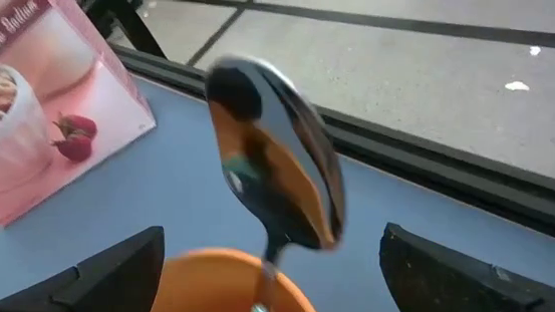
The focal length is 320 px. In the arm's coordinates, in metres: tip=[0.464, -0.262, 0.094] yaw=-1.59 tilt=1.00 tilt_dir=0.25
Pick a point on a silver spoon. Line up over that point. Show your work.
Silver spoon: pixel (278, 150)
Going straight down, the gripper lands at: (269, 236)
Gap right in the picture ~ 0.017 m
Gap up in the picture ~ -0.002 m
Picture right, in the arm's axes = (cos(yaw), sin(yaw)) = (cos(-1.59), sin(-1.59)) = (-0.019, -1.000)
Picture up, in the arm's axes = (-sin(yaw), cos(yaw)) = (1.000, -0.019)
Move = gap right * picture right + gap up * picture up = 0.017 * (-0.019, -1.000) + (-0.002) * (1.000, -0.019) = (-0.002, -0.017) m
New position = tip + move = (0.464, -0.262) + (-0.002, -0.017) = (0.462, -0.279) m
Distance to move = sqrt((-0.002)**2 + (-0.017)**2) = 0.017 m
Lined up to begin with (within 0.02 m)? 0.017 < 0.02, so yes
